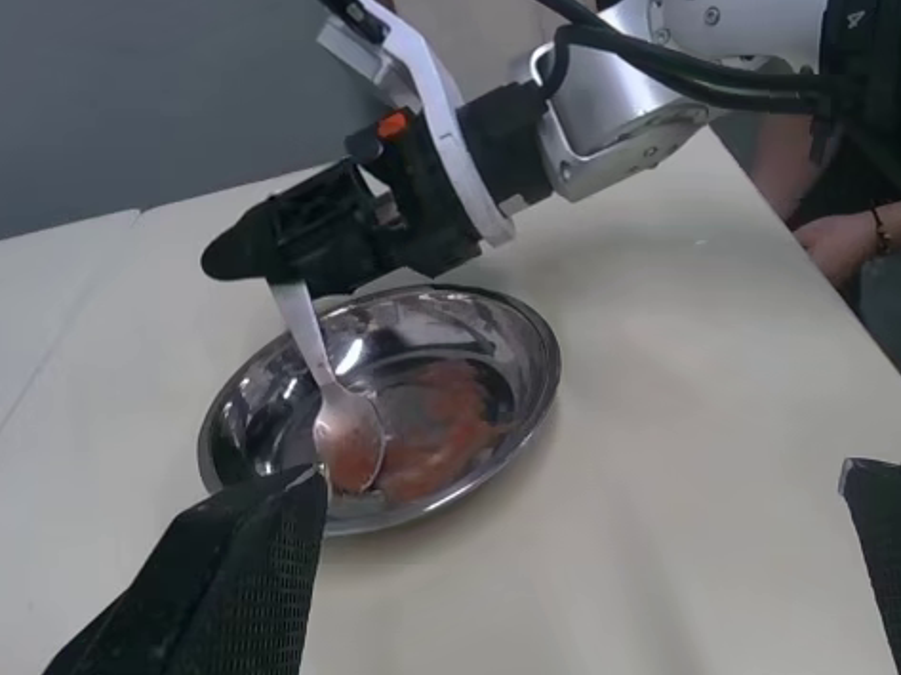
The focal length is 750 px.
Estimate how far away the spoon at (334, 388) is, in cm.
29.9
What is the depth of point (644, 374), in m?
0.298
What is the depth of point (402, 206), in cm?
28.8
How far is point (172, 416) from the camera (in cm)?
34.2
